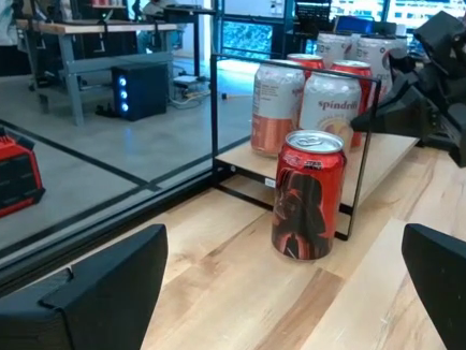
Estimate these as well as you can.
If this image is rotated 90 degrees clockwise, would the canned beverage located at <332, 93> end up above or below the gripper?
below
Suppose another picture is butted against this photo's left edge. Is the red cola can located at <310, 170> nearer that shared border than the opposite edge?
no
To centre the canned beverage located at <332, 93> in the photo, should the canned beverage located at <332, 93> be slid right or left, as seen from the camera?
left
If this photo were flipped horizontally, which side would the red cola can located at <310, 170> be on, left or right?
left
